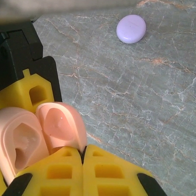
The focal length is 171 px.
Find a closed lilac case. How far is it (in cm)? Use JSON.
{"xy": [131, 28], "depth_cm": 28.5}
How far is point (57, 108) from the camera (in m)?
0.076
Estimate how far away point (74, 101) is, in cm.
32.4
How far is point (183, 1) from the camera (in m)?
0.282
